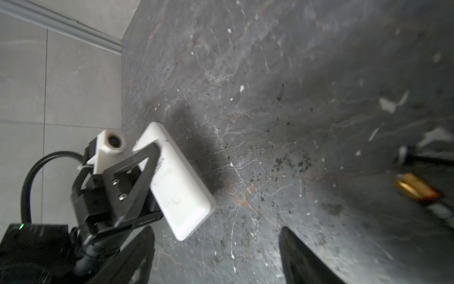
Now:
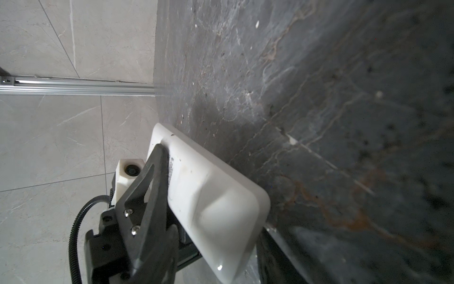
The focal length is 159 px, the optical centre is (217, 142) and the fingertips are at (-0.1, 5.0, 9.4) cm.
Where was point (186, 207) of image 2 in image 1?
[165, 194]
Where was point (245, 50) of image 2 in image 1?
[222, 105]
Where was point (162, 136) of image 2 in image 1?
[157, 137]
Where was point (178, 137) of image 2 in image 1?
[170, 144]
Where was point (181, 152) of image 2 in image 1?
[171, 157]
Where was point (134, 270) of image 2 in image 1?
[117, 222]
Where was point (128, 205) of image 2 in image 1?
[116, 176]
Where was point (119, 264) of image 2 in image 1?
[105, 215]
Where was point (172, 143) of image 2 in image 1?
[165, 147]
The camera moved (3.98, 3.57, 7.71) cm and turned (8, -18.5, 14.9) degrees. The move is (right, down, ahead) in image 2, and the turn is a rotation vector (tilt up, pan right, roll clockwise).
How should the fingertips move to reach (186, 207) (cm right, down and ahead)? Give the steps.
In image 1: (165, 194)
Lens distortion: small
Without the rotation = (165, 194) rotated by (-8, 18.5, -14.9) degrees = (234, 223)
Parallax in x = 234 - 186 = 48 px
Pixels from centre = 234 - 217 = 17 px
Depth = (focal length × move right - pixels from centre × move ahead) / parallax = (159 × 3.98 - 17 × 7.71) / 48 = (632.82 - 131.07) / 48 = 501.75 / 48 = 10.5 cm
Right of the camera ≈ -2.1 cm
Down from the camera ≈ 4.0 cm
Offset = (right, down, depth) - fingertips = (-2.1, 4.0, 10.5) - (-0.1, 5.0, 9.4) = (-2.0, -1.0, 1.1) cm
Between the fingers? maybe
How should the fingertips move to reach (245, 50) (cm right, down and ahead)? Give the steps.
In image 1: (222, 105)
Lens distortion: small
Without the rotation = (222, 105) rotated by (-8, 18.5, -14.9) degrees = (267, 119)
Parallax in y = 119 - 50 = 69 px
Pixels from centre = 119 - 142 = -23 px
Depth = (focal length × move down - pixels from centre × move ahead) / parallax = (159 × 3.57 - (-23) × 7.71) / 69 = (567.63 - (-177.33)) / 69 = 744.96 / 69 = 10.8 cm
Right of the camera ≈ 1.9 cm
Down from the camera ≈ -5.9 cm
Offset = (right, down, depth) - fingertips = (1.9, -5.9, 10.8) - (-0.1, 5.0, 9.4) = (2.0, -10.9, 1.4) cm
Between the fingers? no
